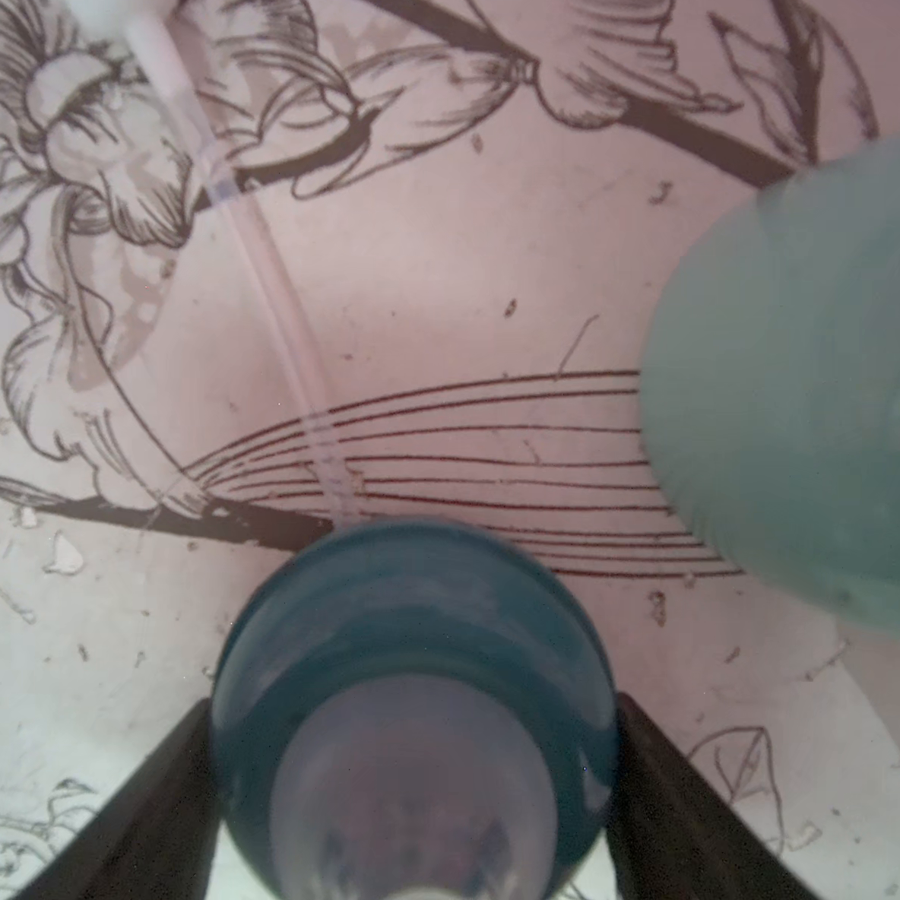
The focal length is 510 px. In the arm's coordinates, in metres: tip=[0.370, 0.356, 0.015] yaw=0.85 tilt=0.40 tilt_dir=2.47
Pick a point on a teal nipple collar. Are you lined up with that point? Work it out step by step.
Teal nipple collar: at (407, 619)
Spot straight below the gripper: (414, 717)
Error right in the image ≈ 0.000 m
Error up in the image ≈ 0.028 m
Image right, in the arm's axes = (cos(yaw), sin(yaw)) = (cos(0.85), sin(0.85)) = (0.660, 0.751)
Image up, in the arm's axes = (-sin(yaw), cos(yaw)) = (-0.751, 0.660)
Move = error right × image right + error up × image up = 0.000 × (0.660, 0.751) + 0.028 × (-0.751, 0.660) = (-0.021, 0.018) m
Goal = tip + move = (0.370, 0.356) + (-0.021, 0.018) = (0.349, 0.374) m
Distance to move = √((-0.021)² + 0.018²) = 0.028 m
Lined up (within 0.02 m)? 0.028 ≥ 0.02, so no
